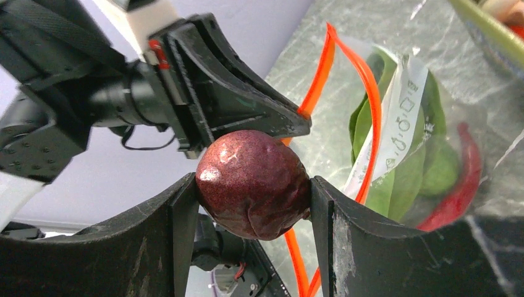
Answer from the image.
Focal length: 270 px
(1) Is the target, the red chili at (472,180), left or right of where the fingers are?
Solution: right
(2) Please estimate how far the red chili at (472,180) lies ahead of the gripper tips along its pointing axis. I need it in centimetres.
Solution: 8.5
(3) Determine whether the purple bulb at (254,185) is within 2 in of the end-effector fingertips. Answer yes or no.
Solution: yes
